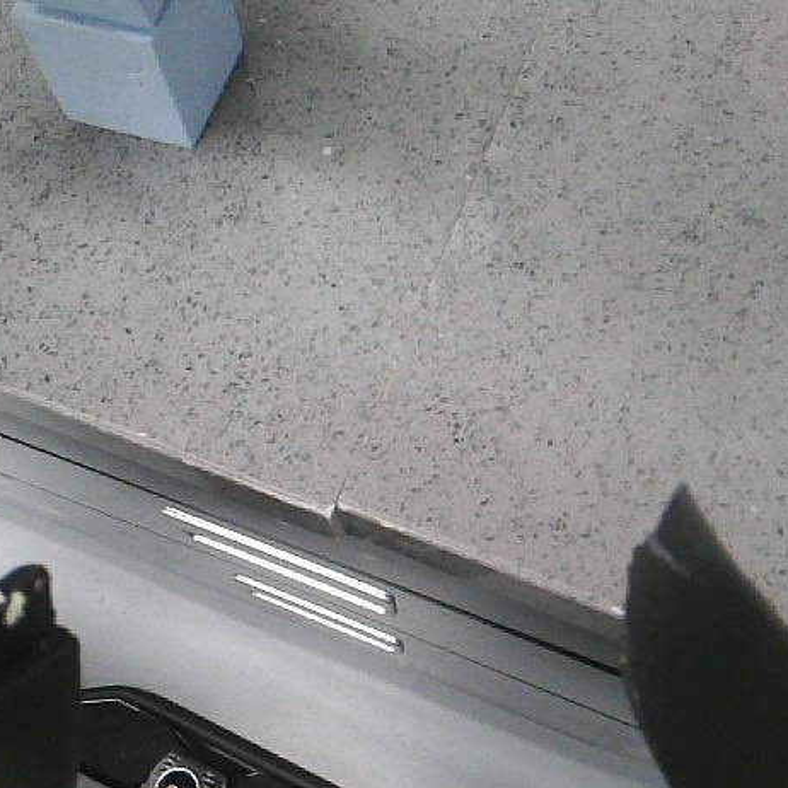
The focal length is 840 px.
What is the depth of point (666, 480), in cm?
28.2
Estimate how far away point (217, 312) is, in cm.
32.4
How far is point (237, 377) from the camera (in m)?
0.313
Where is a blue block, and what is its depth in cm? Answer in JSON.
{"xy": [150, 81], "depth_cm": 32.2}
